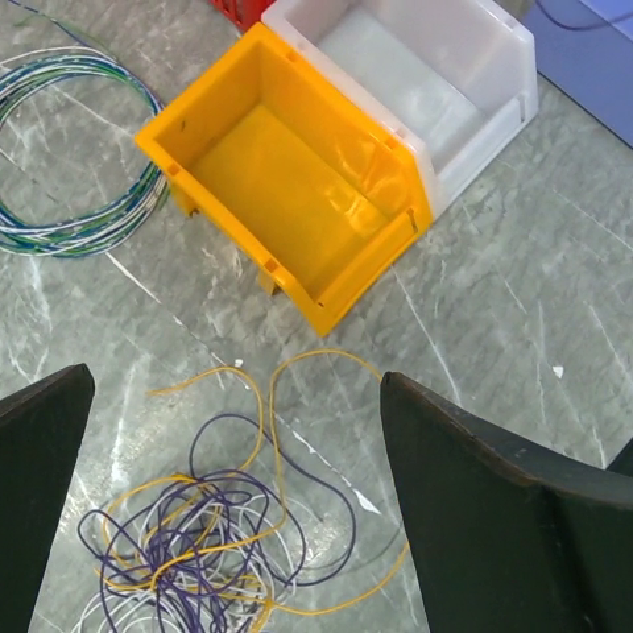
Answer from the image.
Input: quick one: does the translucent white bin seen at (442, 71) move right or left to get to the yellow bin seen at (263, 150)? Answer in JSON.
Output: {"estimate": "left"}
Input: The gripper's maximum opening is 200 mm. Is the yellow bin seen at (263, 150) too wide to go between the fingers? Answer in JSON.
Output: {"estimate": false}
